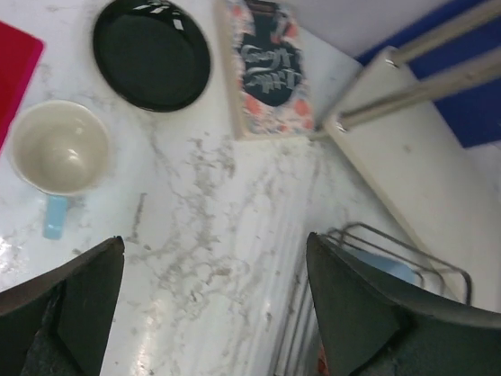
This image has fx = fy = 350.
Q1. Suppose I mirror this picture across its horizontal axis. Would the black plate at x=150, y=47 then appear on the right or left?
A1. left

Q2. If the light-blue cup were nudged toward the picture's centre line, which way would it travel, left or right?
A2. right

